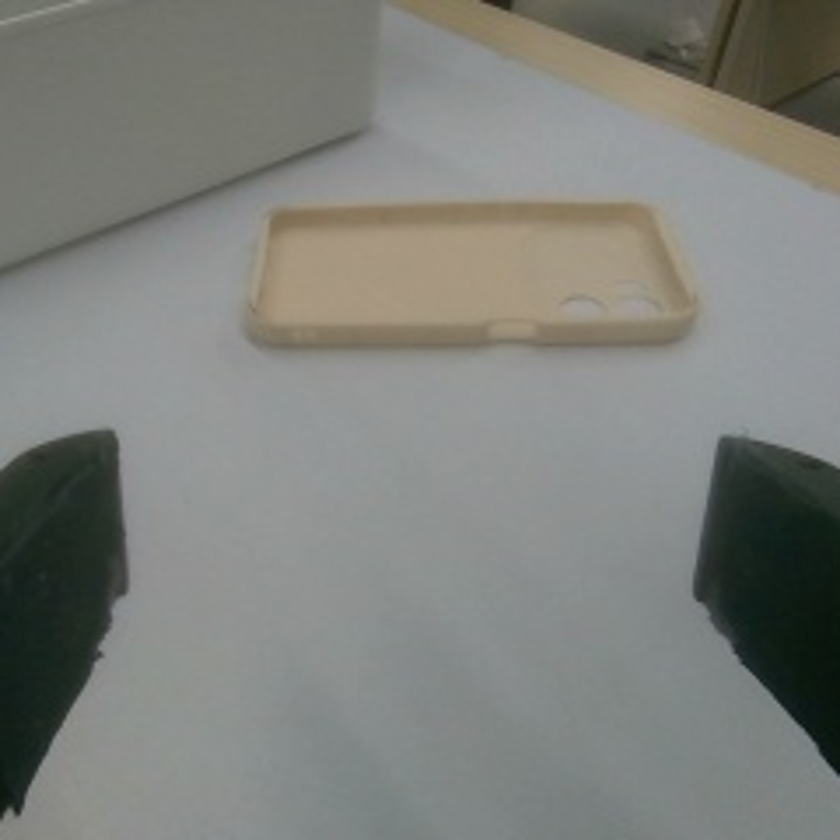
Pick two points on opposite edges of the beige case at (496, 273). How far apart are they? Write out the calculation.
Physical size ≈ 16.7 cm
Endpoints: (256, 276), (683, 271)
Size in the image = √((683 - 256)² + (276 - 271)²) = 427 px
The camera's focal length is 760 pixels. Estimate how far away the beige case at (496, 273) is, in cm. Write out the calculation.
Distance from the camera = focal length × physical size / size in the image = 760 × 16.7 / 427 = 29.7 cm
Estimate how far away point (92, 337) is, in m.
0.290
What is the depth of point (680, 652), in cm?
19.4
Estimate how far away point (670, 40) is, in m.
2.017
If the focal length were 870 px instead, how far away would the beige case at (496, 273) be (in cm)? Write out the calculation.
Distance from the camera = focal length × physical size / size in the image = 870 × 16.7 / 427 = 34.0 cm
